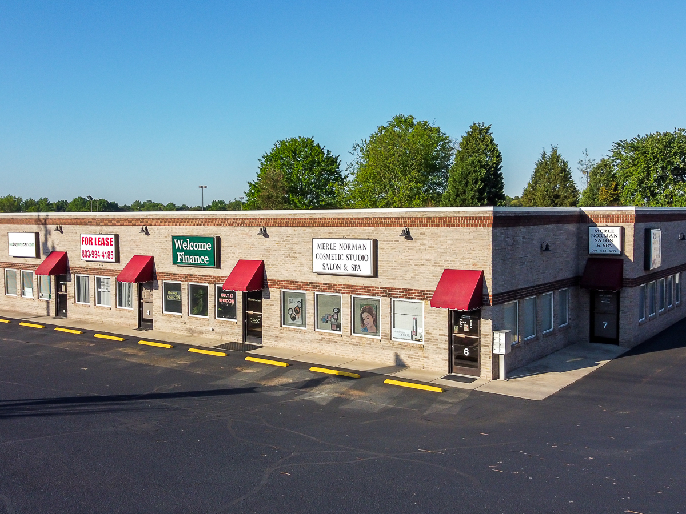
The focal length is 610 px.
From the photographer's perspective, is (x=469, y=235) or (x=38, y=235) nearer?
(x=469, y=235)

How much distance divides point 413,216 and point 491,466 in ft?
33.0

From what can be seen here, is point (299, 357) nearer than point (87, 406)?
No

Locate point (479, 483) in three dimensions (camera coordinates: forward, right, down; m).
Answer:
(11.31, 2.47, 4.13)

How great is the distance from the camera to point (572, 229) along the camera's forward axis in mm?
24736

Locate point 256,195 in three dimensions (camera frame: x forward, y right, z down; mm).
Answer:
(75493, -10782, -7705)

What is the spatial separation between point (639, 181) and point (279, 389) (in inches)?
1723

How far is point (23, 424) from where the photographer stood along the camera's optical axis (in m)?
14.6

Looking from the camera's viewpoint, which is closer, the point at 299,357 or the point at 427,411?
the point at 427,411

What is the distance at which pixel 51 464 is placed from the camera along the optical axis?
11.9 meters

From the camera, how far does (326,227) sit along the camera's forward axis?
882 inches

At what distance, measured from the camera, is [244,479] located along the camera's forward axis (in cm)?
1133

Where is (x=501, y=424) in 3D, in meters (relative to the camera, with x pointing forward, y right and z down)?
(15.14, 3.83, 4.08)

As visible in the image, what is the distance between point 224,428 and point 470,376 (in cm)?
867

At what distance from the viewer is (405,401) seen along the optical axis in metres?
17.2

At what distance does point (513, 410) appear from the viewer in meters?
16.4

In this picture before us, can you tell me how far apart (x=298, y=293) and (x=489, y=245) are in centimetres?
768

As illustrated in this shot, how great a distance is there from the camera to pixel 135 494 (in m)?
10.5

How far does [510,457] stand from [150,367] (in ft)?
42.5

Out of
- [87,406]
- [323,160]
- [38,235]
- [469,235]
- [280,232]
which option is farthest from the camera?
[323,160]

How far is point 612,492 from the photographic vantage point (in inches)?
433

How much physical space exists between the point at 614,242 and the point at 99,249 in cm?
2305

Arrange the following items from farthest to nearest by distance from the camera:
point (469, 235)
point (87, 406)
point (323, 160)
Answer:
1. point (323, 160)
2. point (469, 235)
3. point (87, 406)
